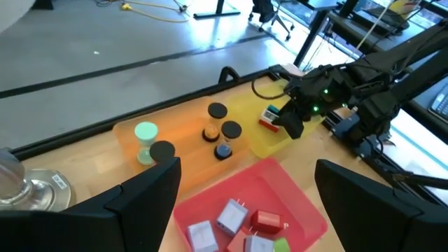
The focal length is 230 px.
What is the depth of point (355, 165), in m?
0.658
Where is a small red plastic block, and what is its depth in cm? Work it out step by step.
Location: (267, 221)
Endpoints: (251, 219), (283, 226)
Span in pixels = √((283 - 251)² + (226 - 219)²) = 33 px
Physical span ≈ 6.2 cm
Distance = focal length · physical span / span in pixels = 230 · 6.2 / 33 = 43.2 cm
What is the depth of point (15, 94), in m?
1.488
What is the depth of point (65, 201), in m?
0.387
